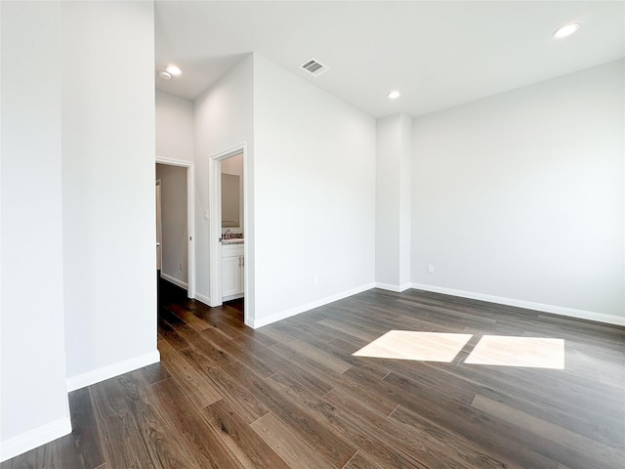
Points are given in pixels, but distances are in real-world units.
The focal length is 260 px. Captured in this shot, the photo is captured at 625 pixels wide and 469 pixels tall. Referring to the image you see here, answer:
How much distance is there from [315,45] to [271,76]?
0.61 meters

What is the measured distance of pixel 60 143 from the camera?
1427 mm

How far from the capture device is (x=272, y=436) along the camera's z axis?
1.47 meters

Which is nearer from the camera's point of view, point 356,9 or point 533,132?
point 356,9

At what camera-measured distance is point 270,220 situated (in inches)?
121

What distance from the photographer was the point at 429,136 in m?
4.51

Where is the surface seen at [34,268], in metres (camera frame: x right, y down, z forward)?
(-1.45, 0.18, 1.37)

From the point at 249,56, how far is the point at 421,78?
2155mm

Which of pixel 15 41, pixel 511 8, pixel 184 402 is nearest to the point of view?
pixel 15 41

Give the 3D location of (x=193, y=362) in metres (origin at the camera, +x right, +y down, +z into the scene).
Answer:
(-1.01, 1.09, 2.24)

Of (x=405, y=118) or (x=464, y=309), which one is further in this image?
(x=405, y=118)

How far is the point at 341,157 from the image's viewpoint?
4059 mm

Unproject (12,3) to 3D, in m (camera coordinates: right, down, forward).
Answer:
(-1.49, -1.15, 1.30)

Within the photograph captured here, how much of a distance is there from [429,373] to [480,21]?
3.12 meters

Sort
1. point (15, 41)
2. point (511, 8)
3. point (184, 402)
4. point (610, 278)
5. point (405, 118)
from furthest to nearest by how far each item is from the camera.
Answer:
point (405, 118) > point (610, 278) > point (511, 8) > point (184, 402) > point (15, 41)

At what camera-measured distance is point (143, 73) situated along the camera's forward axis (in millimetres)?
2137

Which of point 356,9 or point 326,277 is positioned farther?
point 326,277

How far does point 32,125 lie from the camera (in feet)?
4.46

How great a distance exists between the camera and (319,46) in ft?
9.04

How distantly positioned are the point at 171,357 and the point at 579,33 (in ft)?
16.1

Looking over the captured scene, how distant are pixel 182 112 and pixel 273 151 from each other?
1.85 metres

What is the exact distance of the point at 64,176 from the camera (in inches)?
71.7

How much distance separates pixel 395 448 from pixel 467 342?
1.68 meters
